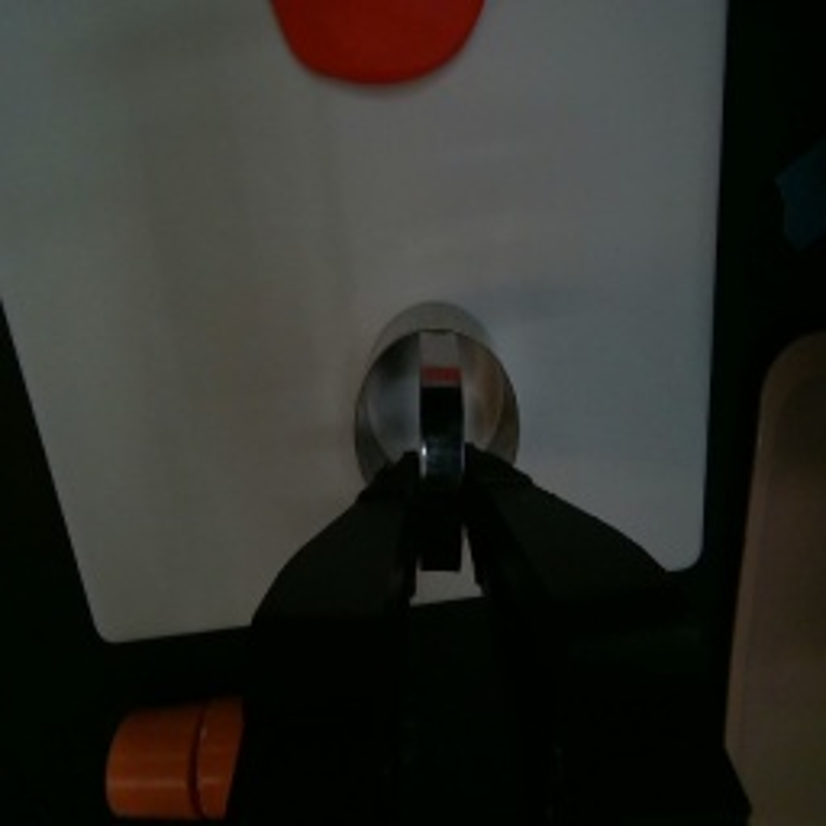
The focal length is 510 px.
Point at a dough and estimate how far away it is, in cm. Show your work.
Location: (375, 33)
Opposite edges: (288, 43), (463, 43)
Apparent size = 463 - 288 = 175 px
Physical size ~ 6.3 cm
Depth = focal length * physical size / apparent size = 510 * 6.3 / 175 = 18.4 cm
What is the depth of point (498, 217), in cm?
19.8
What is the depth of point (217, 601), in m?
0.24
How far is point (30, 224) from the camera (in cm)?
20.2
